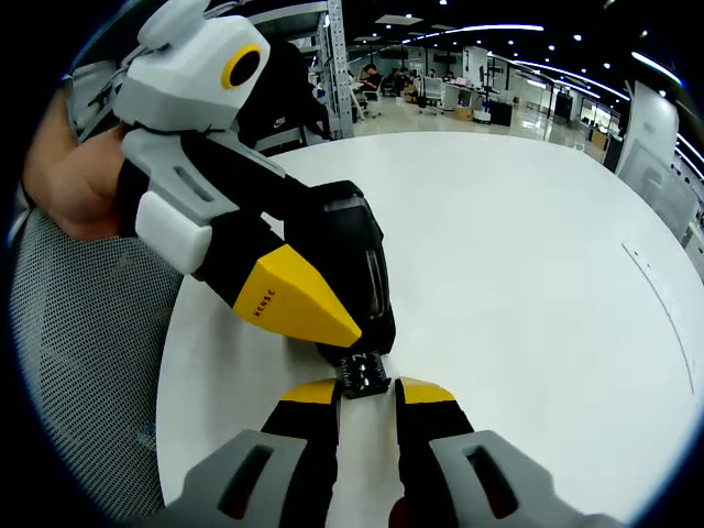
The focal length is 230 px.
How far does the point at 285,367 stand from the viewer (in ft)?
0.447

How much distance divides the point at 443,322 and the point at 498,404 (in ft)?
0.223

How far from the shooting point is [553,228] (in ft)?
0.683

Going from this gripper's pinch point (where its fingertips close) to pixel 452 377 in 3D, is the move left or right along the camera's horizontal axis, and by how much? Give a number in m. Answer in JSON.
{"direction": "right", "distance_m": 0.051}

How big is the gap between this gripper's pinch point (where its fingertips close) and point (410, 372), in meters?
0.025

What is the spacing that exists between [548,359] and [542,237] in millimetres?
146

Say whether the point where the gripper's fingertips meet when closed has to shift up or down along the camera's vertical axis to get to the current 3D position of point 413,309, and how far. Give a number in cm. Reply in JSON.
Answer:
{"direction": "up", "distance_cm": 3.4}

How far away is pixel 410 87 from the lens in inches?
161.00

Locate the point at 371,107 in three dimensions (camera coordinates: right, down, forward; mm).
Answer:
(182, -3218, 3789)

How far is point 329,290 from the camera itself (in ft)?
0.295

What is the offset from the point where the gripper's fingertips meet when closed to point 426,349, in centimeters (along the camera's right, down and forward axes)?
(3.7, -1.2, 1.3)

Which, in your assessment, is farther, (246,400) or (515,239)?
(515,239)

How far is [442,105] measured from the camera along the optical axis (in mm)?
3767

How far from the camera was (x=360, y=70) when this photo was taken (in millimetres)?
3626

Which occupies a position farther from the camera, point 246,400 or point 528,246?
point 528,246

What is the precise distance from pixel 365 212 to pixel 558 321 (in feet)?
0.560

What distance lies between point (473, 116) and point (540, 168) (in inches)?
176.68

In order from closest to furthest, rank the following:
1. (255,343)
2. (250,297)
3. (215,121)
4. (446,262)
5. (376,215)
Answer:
(250,297), (215,121), (255,343), (446,262), (376,215)

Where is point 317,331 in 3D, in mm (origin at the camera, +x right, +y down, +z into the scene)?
(-17, 23, 84)

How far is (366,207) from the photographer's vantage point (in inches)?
4.28

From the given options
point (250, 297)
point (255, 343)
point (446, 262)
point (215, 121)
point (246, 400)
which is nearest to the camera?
point (250, 297)

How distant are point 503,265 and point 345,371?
0.513ft

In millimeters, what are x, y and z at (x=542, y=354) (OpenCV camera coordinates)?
(127, 59, 120)

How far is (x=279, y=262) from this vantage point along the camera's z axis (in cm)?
7.5

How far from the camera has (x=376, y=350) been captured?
124 mm

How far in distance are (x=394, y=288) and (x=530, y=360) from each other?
0.115 m

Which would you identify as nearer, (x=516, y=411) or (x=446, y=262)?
(x=516, y=411)
